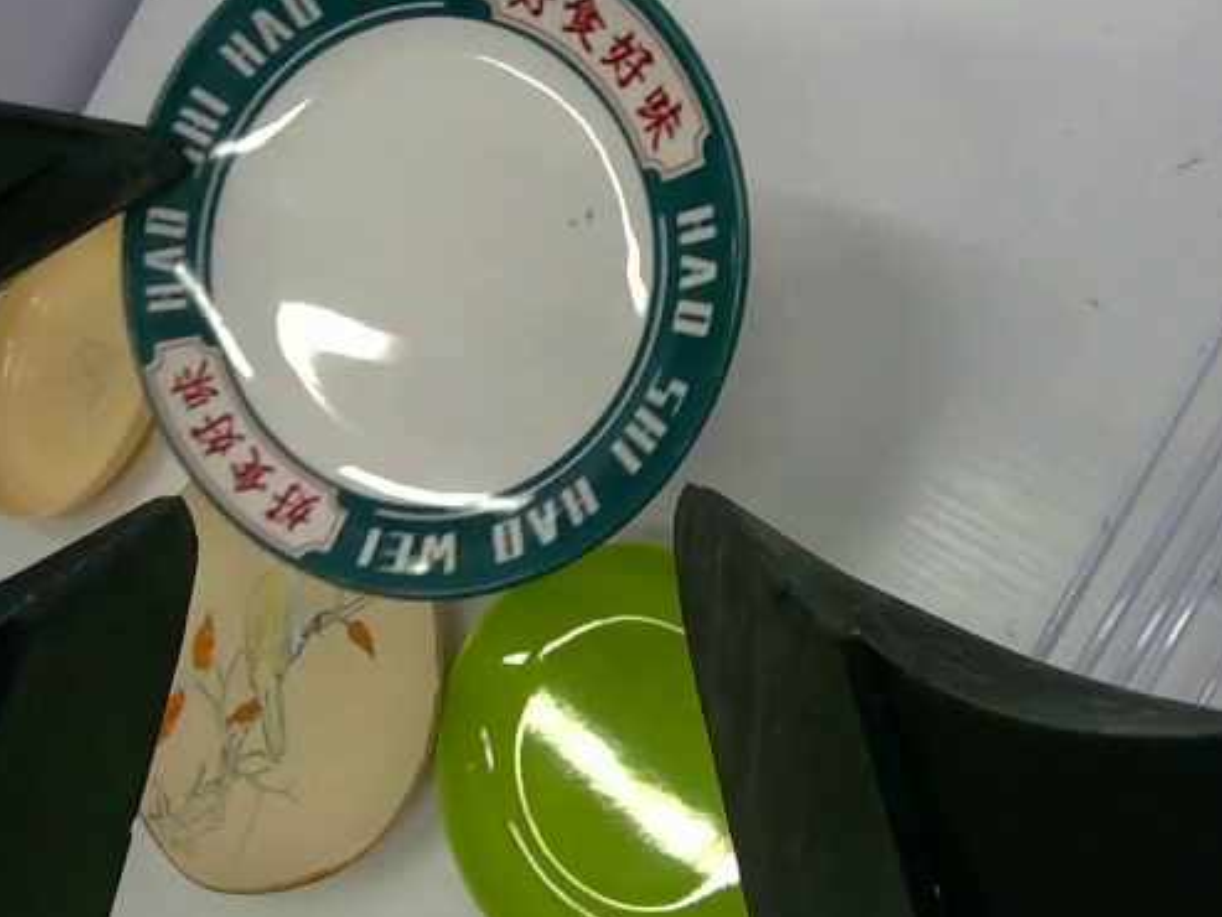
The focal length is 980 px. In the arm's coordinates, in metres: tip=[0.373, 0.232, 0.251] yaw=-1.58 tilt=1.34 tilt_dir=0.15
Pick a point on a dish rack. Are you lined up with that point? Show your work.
Dish rack: pixel (1153, 613)
Where the gripper would land if lowered straight down: (833, 667)
Gap right in the image: about 0.089 m
Gap up in the image: about 0.008 m
Image right, in the arm's axes = (cos(yaw), sin(yaw)) = (cos(-1.58), sin(-1.58)) = (-0.009, -1.000)
Image up, in the arm's axes = (-sin(yaw), cos(yaw)) = (1.000, -0.009)
Move = gap right * image right + gap up * image up = 0.089 * (-0.009, -1.000) + 0.008 * (1.000, -0.009) = (0.007, -0.089) m
New position = tip + move = (0.373, 0.232) + (0.007, -0.089) = (0.380, 0.143) m
Length of the move = sqrt(0.007^2 + (-0.089)^2) = 0.089 m
Lined up (within 0.02 m)? 0.089 >= 0.02, so no
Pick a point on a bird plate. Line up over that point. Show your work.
Bird plate: pixel (306, 687)
Where the gripper would land if lowered straight down: (833, 667)
Gap right in the image: about -0.229 m
Gap up in the image: about 0.011 m, after correcting for the viewing angle (in raw pixels, the point is below the landing spot)
Image right, in the arm's axes = (cos(yaw), sin(yaw)) = (cos(-1.58), sin(-1.58)) = (-0.009, -1.000)
Image up, in the arm's axes = (-sin(yaw), cos(yaw)) = (1.000, -0.009)
Move = gap right * image right + gap up * image up = -0.229 * (-0.009, -1.000) + 0.011 * (1.000, -0.009) = (0.013, 0.229) m
New position = tip + move = (0.373, 0.232) + (0.013, 0.229) = (0.386, 0.461) m
Length of the move = sqrt(0.013^2 + 0.229^2) = 0.229 m
Already lined up (within 0.02 m)? 0.229 >= 0.02, so no
